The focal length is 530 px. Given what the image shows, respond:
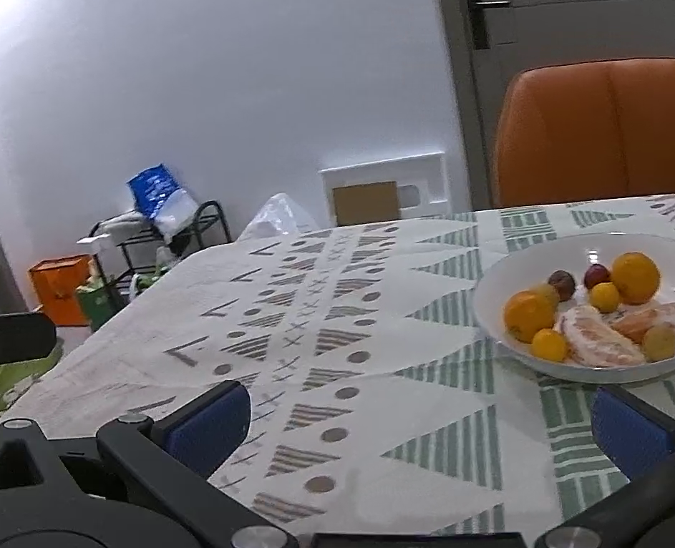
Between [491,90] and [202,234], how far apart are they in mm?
1215

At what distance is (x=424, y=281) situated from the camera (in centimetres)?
50.6

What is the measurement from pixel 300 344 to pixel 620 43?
160.7 cm

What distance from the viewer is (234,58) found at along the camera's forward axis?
187.9 centimetres

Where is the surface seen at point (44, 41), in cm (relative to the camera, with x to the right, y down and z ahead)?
(-142.6, -105.8, 207.2)

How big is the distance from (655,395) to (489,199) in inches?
63.38

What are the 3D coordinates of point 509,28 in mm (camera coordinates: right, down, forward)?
(544, -813, 1561)

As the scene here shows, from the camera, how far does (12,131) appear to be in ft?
7.685

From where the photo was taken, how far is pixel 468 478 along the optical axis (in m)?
0.282

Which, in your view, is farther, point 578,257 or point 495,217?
point 495,217

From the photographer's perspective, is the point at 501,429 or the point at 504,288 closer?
the point at 501,429

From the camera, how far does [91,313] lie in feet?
7.557

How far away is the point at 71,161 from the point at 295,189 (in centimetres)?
117.3

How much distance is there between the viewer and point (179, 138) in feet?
6.848

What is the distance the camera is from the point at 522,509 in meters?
0.249

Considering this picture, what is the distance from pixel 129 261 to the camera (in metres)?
2.400

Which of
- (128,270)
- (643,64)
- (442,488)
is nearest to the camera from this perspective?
(442,488)

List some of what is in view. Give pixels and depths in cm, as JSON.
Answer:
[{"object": "matt printed cloth tablecloth", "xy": [374, 330], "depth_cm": 45.4}]
